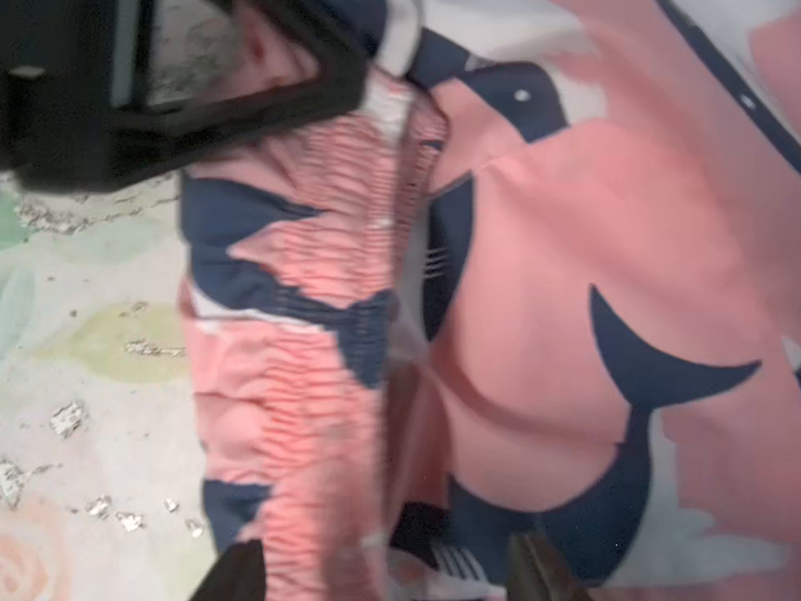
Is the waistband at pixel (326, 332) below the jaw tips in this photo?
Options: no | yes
no
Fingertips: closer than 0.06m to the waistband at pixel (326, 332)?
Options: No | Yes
Yes
